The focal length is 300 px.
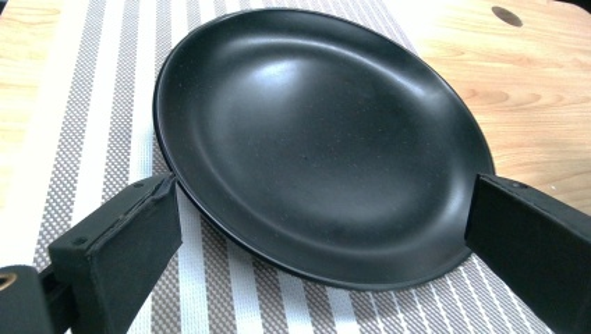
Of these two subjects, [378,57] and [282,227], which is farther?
[378,57]

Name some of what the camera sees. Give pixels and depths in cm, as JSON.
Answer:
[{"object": "plate", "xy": [314, 139], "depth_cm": 19.8}]

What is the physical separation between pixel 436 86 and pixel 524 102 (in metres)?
0.15

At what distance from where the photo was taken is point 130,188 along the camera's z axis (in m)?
0.07

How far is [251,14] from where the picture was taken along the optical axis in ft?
0.70

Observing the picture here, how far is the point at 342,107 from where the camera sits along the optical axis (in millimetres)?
220

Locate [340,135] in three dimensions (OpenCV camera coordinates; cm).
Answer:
(3.1, -2.2, 20.6)

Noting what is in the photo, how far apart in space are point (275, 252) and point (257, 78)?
0.13 m

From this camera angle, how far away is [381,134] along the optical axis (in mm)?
215

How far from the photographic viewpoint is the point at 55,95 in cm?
17.0

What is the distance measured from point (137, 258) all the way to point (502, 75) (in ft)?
1.27

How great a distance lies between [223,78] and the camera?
0.659ft

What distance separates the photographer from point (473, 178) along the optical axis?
193mm

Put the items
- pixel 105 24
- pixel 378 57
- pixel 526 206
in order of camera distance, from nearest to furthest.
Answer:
pixel 526 206, pixel 105 24, pixel 378 57

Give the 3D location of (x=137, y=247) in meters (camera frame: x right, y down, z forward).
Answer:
(-0.035, 0.018, 0.067)

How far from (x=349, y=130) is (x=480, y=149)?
0.09 metres

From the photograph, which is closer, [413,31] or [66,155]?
[66,155]

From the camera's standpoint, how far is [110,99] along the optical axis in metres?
0.18
